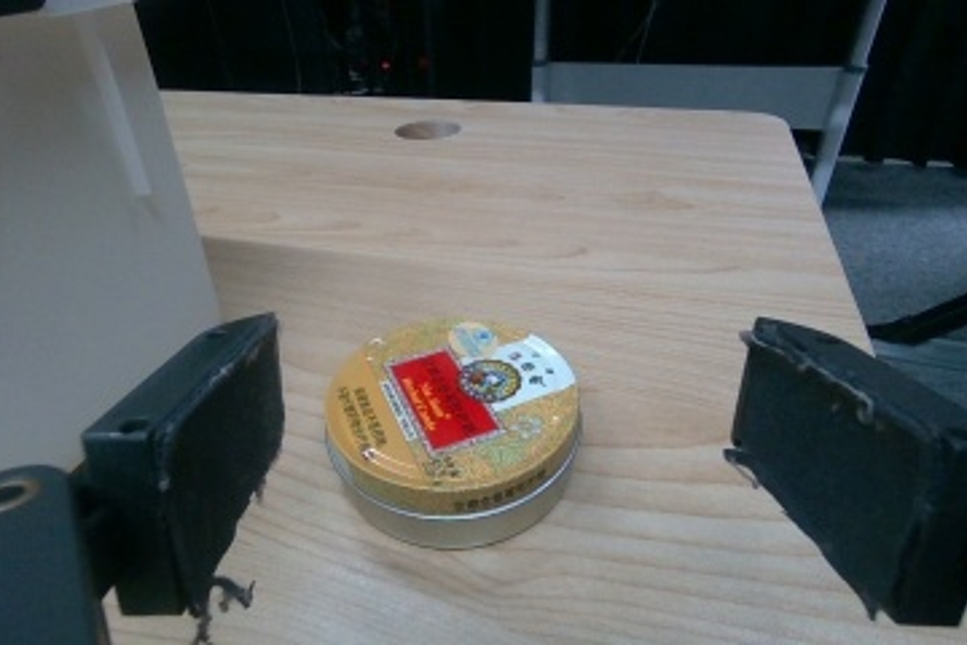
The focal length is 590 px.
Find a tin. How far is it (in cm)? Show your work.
Position in the image: (452, 415)
Edges: (326, 432), (578, 432)
Size in pixels = 578 - 326 = 252 px
Real size ≈ 6.6 cm
Distance from the camera = focal length · real size / size in pixels = 590 · 6.6 / 252 = 15.5 cm
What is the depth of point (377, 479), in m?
0.142
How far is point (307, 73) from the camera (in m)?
1.750
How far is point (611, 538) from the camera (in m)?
0.150
